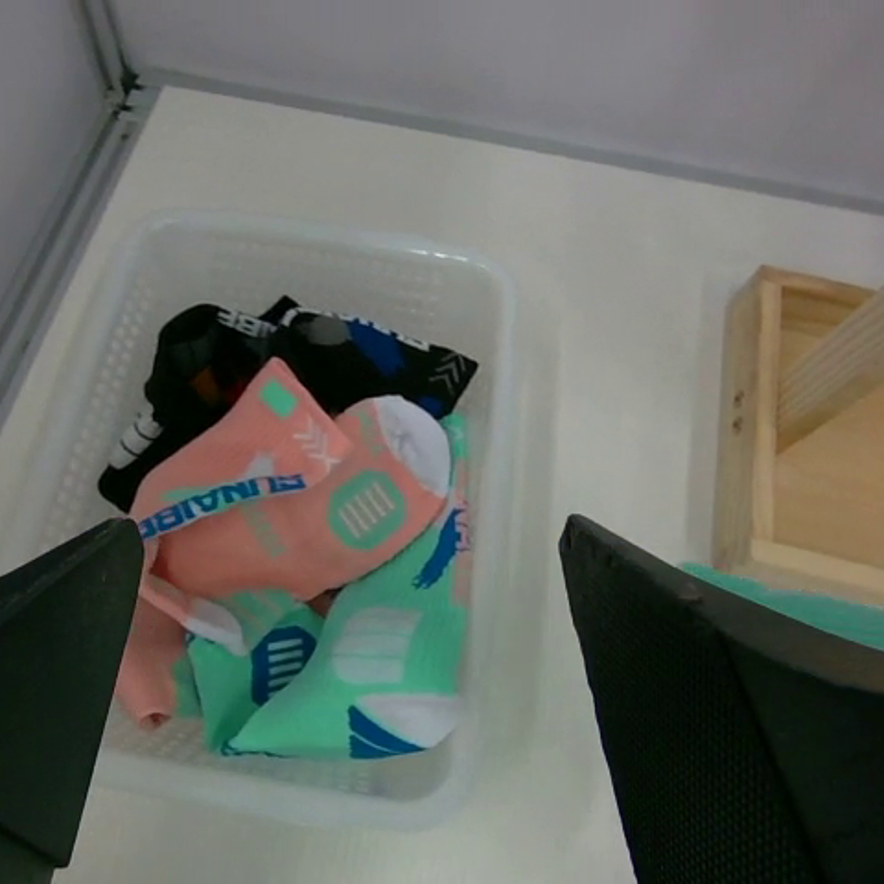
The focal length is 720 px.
Query: The socks at (376, 505) — left of the gripper or not?
Result: No.
Query: The black sock at (201, 360) — left of the gripper or not?
Result: Yes.
Query: Could you estimate how far the black sock at (201, 360) is from the camera?
Result: 18.4in, roughly.
Query: how far is the socks at (376, 505) in front of gripper along the direction its pointing
Result: Still 6.8in.
